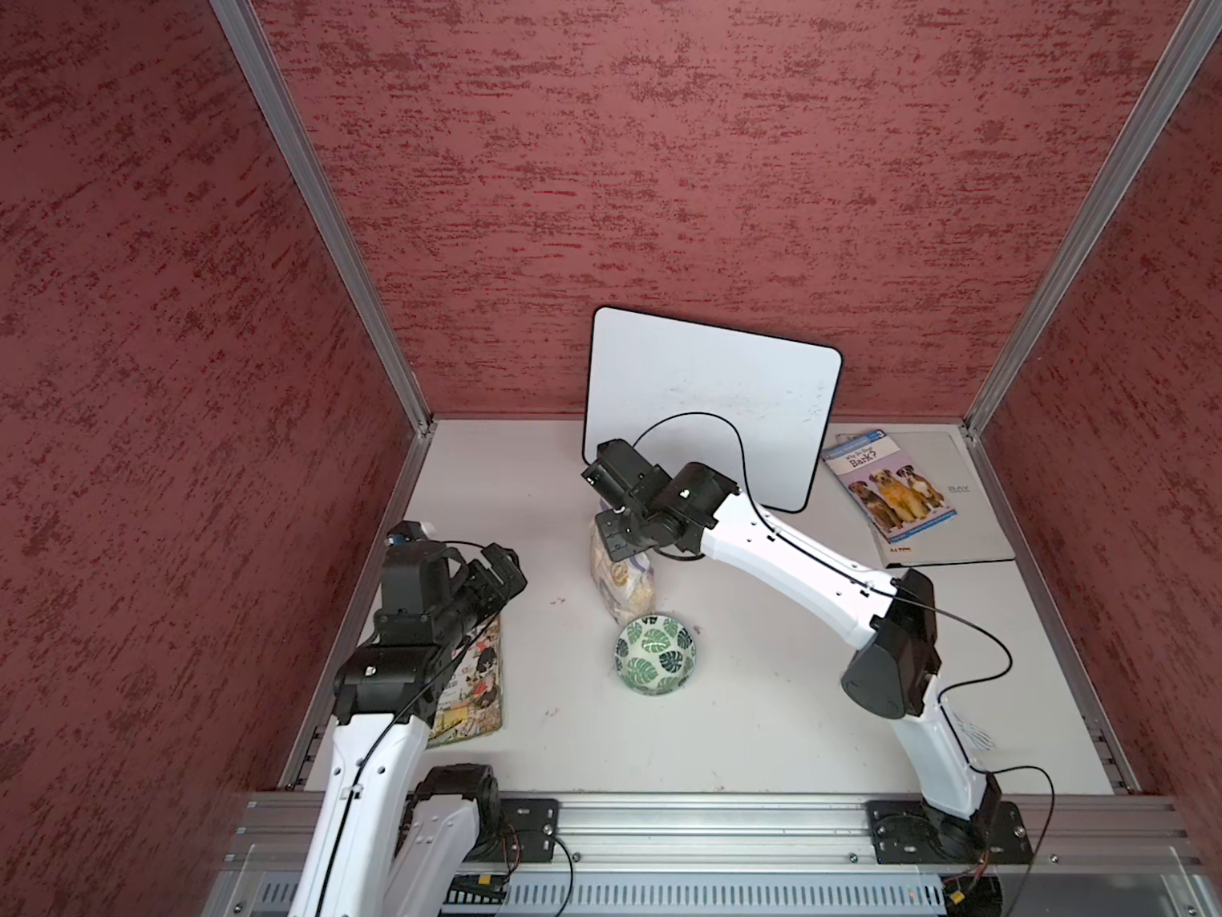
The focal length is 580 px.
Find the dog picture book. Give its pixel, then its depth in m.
(903, 502), 1.076 m
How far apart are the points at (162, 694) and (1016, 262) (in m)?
1.348
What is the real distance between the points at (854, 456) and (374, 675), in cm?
91.0
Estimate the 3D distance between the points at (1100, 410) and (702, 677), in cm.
75.8
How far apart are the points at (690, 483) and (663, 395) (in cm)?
43.6
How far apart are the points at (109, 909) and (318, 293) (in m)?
0.797
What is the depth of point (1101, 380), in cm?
91.5
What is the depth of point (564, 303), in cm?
105.5
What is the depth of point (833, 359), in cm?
90.0
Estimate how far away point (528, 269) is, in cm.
99.9
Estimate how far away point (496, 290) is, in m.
1.040
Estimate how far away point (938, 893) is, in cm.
71.7
